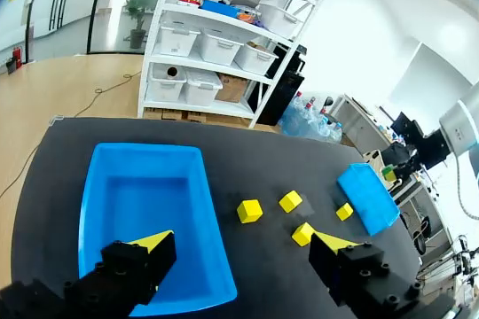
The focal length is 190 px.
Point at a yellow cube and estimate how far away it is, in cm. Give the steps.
Location: (249, 211)
Endpoints: (238, 212), (261, 209)
Span in pixels = √((261 - 238)² + (212 - 209)²) = 23 px
Physical span ≈ 4.0 cm
Depth = focal length · physical span / span in pixels = 190 · 4.0 / 23 = 33.0 cm
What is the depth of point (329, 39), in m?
1.84
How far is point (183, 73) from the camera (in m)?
1.32
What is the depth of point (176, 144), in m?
0.38
